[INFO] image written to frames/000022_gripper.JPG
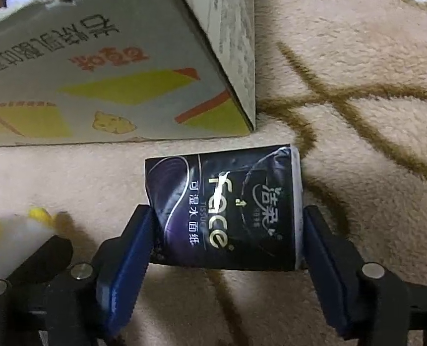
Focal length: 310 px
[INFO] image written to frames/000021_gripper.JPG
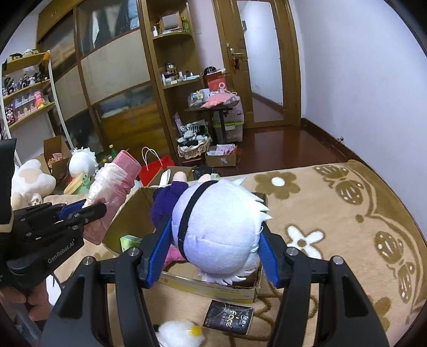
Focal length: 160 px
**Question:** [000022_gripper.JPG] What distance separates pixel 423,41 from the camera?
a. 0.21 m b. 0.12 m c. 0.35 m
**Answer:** b

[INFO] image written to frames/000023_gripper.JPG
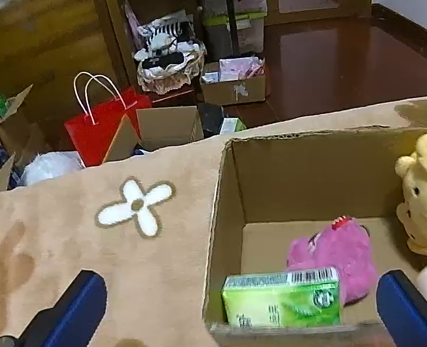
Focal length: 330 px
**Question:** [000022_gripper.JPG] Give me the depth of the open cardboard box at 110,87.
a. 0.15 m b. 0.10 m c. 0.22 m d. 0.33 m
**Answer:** b

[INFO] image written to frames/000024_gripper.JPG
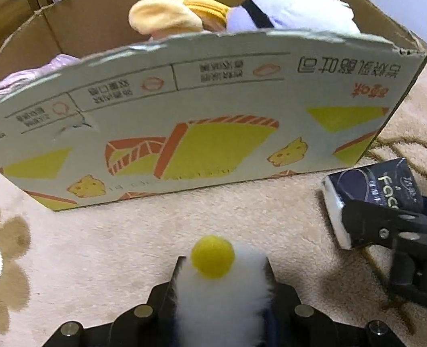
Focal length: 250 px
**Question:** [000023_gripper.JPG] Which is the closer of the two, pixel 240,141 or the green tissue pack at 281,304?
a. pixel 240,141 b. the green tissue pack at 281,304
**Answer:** b

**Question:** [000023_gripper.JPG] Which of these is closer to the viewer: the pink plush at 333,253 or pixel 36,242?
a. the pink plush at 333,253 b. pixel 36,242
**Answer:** a

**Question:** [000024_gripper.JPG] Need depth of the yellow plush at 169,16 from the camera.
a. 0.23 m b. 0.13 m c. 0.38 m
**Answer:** b

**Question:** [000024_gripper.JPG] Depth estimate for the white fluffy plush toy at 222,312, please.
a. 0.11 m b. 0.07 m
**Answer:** b

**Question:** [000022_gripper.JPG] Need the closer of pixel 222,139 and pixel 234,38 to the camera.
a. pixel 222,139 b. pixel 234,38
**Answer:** b

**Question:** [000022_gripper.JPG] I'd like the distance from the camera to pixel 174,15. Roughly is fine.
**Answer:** 0.06 m

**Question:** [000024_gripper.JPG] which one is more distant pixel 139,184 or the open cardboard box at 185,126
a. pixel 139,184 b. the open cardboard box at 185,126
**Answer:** a

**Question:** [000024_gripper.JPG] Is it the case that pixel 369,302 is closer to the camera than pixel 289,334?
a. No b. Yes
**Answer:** a

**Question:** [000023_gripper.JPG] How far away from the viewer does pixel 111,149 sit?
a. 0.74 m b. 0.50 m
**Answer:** a

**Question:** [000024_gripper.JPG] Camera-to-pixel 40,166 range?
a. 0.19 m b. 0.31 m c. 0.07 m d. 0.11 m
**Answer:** d

